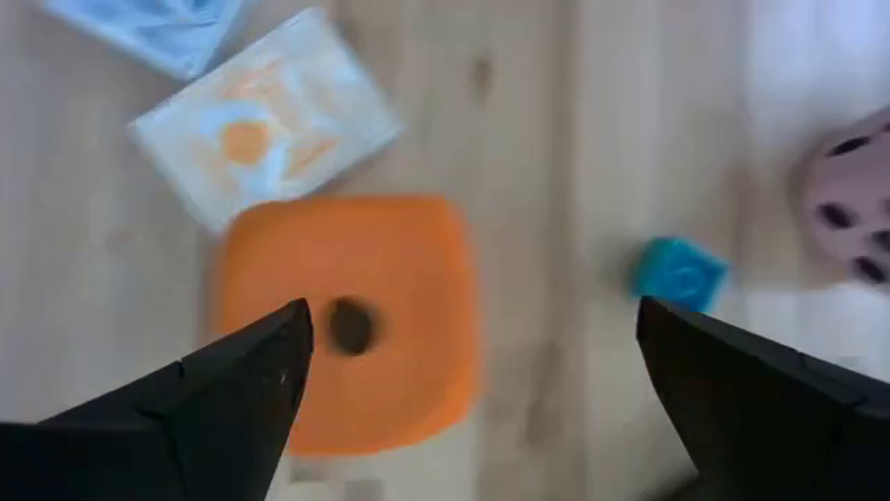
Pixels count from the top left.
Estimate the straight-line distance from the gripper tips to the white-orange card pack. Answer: Roughly 13.6cm.
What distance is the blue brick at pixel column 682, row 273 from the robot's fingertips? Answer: Roughly 14.8cm.
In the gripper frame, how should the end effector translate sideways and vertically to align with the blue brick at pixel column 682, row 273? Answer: 10.3cm to the right, 3.2cm down.
